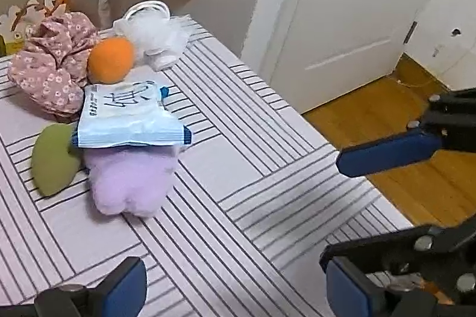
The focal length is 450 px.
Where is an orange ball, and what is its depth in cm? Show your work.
Position in the image: (110, 59)
Endpoints: (88, 60), (134, 60)
Span in pixels = 134 − 88 = 46 px
Physical span ≈ 4.2 cm
Distance from the camera = focal length × physical span / span in pixels = 450 × 4.2 / 46 = 41.1 cm
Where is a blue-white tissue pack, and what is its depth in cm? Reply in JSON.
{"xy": [128, 121], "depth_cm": 31.8}
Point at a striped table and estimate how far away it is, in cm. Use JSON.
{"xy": [240, 175], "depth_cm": 38.9}
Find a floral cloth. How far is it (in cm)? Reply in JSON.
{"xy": [53, 67], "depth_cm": 36.5}
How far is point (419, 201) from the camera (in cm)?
134.8
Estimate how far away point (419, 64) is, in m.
1.710
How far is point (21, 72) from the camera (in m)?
0.348
